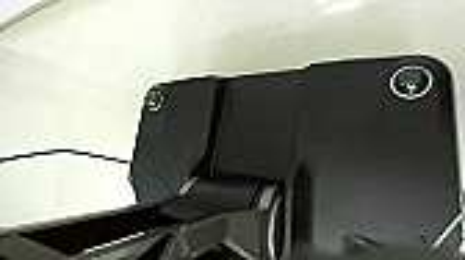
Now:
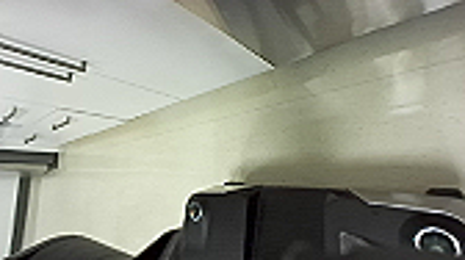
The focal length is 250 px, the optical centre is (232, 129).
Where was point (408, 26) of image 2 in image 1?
out of view
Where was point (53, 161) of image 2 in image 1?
out of view
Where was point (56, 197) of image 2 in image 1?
out of view
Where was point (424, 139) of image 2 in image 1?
[391, 41]
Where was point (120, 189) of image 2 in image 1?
[60, 118]
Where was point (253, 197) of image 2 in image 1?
[221, 81]
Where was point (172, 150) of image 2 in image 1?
[127, 71]
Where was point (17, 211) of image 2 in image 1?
out of view
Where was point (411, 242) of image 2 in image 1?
[385, 86]
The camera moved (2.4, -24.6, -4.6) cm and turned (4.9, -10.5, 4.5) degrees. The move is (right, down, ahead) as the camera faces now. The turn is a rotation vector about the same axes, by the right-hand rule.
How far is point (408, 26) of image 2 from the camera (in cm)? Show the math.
Same point in image 1: out of view, so can't triangulate
Estimated depth ≈ 70.4 cm
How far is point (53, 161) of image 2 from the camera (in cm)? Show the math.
Same point in image 1: out of view, so can't triangulate
Estimated depth ≈ 230.5 cm
